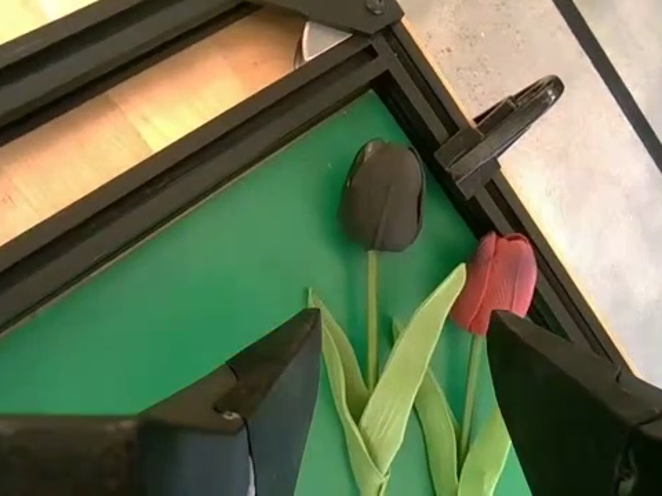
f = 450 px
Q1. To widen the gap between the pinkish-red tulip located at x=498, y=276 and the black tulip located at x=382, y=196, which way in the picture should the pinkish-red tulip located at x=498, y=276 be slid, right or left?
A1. right

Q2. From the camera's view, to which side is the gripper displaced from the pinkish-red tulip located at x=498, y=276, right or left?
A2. left

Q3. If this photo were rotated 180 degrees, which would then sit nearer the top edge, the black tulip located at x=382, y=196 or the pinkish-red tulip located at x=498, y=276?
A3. the pinkish-red tulip

